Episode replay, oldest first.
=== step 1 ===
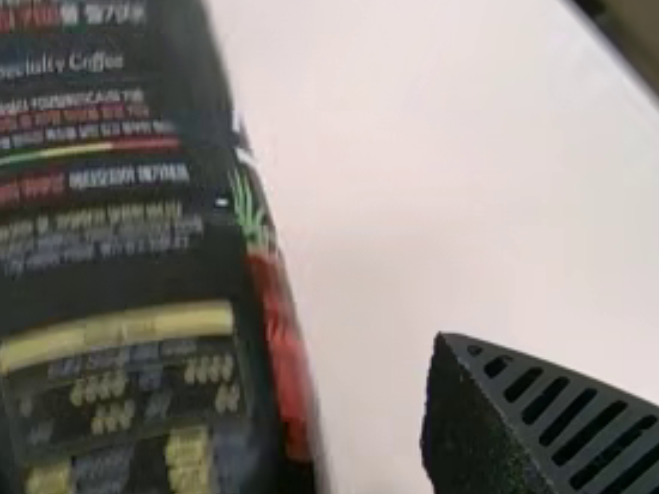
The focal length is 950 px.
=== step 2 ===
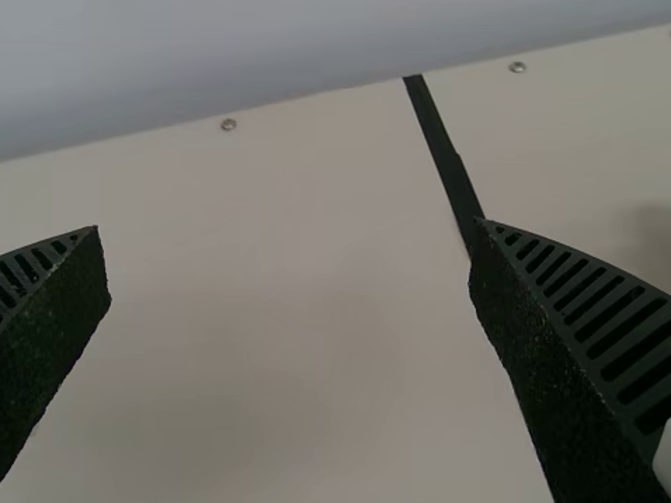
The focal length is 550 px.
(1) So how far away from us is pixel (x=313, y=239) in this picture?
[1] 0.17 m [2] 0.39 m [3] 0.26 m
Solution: [2]
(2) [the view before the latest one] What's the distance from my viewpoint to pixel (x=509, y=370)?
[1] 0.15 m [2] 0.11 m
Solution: [2]
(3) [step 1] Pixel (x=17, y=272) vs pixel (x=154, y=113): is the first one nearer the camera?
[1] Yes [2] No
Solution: [1]
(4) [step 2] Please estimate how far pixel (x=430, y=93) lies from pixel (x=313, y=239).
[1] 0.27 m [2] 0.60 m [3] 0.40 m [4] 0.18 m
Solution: [4]
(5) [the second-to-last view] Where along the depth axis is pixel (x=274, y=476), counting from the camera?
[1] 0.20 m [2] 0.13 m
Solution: [2]
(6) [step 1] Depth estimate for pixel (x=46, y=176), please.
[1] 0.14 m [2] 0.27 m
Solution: [1]
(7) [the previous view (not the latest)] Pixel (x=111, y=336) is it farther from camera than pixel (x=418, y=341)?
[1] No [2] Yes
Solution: [1]
